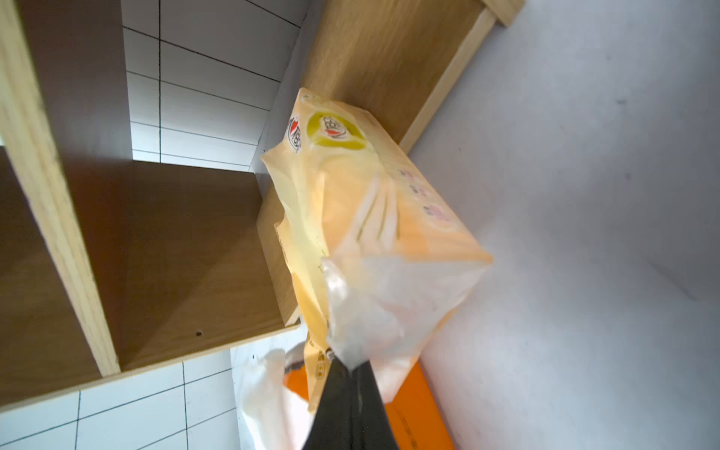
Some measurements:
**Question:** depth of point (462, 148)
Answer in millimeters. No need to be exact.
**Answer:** 139

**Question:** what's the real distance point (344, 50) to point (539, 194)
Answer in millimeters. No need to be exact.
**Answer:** 167

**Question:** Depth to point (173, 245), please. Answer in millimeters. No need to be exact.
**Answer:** 296

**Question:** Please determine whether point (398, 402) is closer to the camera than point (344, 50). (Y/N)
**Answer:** Y

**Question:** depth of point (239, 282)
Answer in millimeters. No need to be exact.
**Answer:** 302

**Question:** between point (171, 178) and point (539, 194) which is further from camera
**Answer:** point (171, 178)

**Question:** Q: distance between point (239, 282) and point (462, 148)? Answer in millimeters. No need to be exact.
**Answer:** 276

